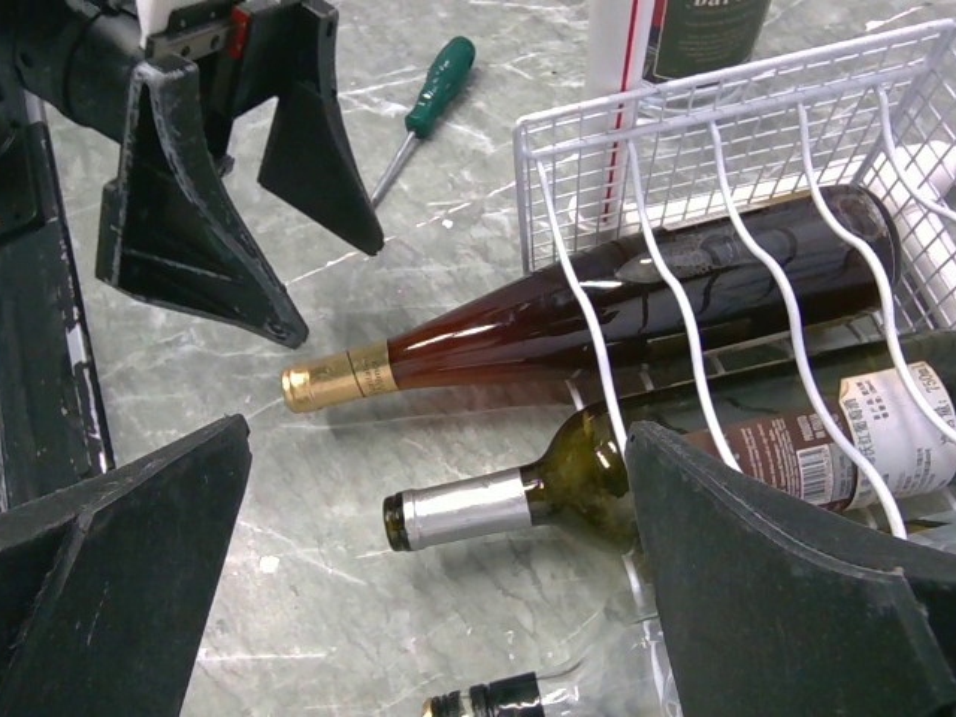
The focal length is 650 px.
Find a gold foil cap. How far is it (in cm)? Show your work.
Position in the image: (333, 380)
Edges: (282, 391), (388, 366)
Span in pixels = √((388 − 282)² + (391 − 366)²) = 109 px
True span ≈ 6.1 cm
Depth = focal length × true span ÷ span in pixels = 650 × 6.1 ÷ 109 = 36.4 cm
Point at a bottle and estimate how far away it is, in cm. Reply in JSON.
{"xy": [514, 336], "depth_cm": 33.9}
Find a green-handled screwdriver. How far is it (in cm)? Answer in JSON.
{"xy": [453, 63], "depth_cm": 47.9}
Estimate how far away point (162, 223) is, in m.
0.26
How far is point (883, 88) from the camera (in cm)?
29.6
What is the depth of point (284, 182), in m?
0.35
